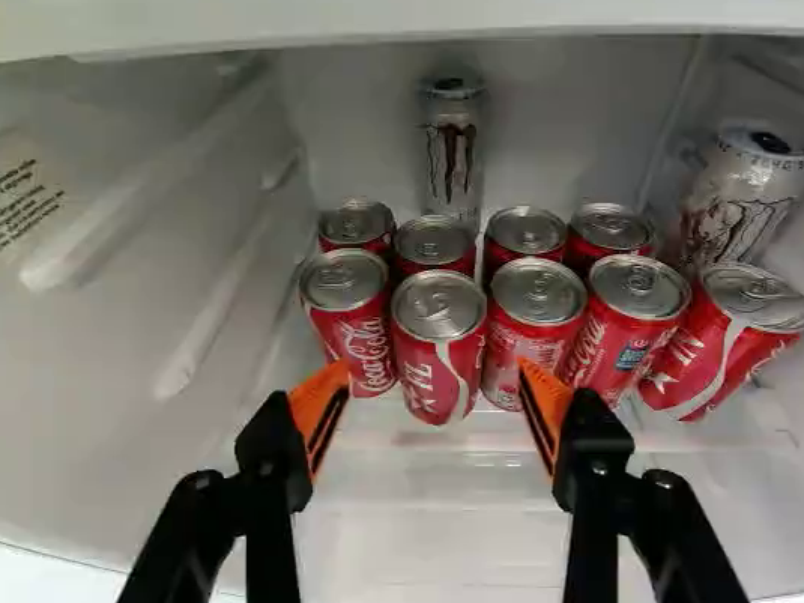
**Question:** For a two-finger grasp, how wide is the red soda cans at pixel column 423, row 367? [m]
**Answer:** 0.050

**Question:** Depth to the red soda cans at pixel column 423, row 367, please. [m]
**Answer:** 0.200

